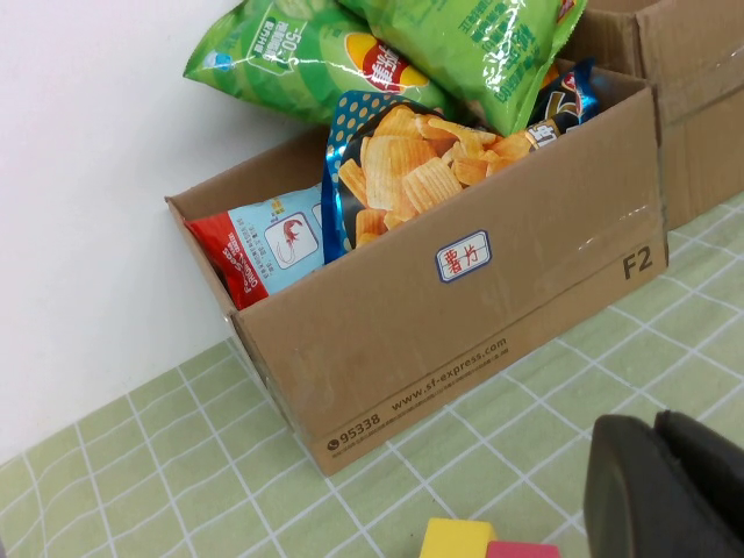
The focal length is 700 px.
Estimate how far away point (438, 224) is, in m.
0.426
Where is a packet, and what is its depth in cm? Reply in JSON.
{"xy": [287, 57], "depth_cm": 47.4}
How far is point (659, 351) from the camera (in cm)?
48.8
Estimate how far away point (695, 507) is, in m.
0.082
